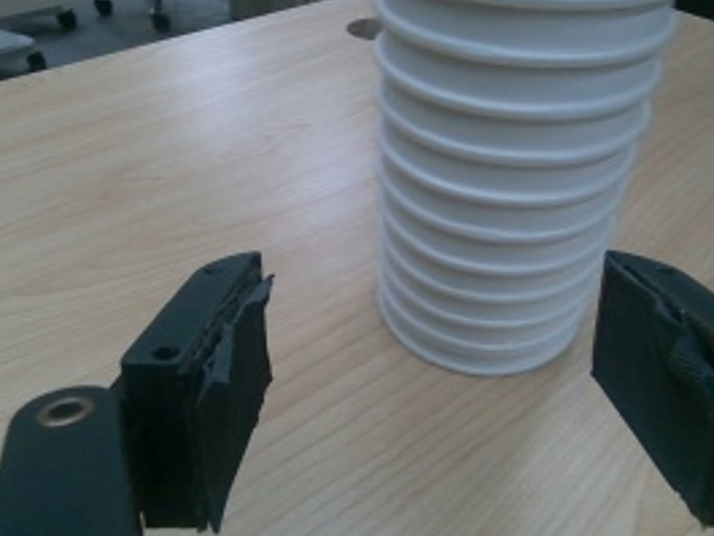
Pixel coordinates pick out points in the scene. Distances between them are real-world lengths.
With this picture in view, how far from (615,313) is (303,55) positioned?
40.2cm

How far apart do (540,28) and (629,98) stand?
0.04 m

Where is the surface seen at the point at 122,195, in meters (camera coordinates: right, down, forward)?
(-0.126, -0.039, 0.315)

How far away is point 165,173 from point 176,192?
2.2cm

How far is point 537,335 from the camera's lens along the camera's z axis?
21.3 centimetres

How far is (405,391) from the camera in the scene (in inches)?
8.72

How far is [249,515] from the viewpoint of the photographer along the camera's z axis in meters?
0.19

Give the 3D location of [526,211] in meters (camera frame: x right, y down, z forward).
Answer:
(0.051, -0.017, 0.174)

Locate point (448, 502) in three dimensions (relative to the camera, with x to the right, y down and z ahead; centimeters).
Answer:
(3.0, 7.6, 19.0)

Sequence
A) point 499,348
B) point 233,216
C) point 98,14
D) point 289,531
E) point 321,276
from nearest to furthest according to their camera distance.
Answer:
point 289,531, point 499,348, point 321,276, point 233,216, point 98,14

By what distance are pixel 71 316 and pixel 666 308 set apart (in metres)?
0.24

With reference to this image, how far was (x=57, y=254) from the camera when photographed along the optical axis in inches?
11.04

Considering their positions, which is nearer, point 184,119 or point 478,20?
point 478,20

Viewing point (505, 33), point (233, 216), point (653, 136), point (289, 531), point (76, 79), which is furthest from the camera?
point (76, 79)

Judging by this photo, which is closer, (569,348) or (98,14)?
(569,348)

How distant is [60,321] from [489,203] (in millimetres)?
186

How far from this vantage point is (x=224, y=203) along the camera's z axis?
0.31 m

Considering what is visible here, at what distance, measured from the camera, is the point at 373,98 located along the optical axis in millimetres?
394

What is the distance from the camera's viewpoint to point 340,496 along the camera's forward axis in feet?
0.63

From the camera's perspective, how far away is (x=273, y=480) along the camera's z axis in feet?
0.65

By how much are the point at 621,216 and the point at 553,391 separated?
0.12 meters

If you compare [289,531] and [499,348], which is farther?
[499,348]

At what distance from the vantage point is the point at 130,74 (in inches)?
16.73
